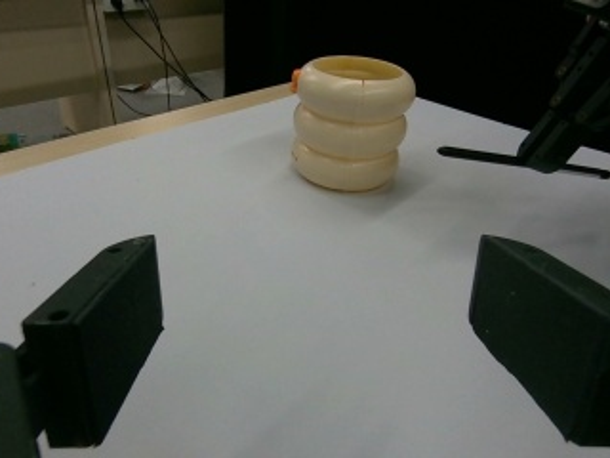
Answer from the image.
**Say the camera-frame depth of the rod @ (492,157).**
0.327 m

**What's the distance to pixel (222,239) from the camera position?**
0.303 m

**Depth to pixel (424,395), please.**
0.214 m

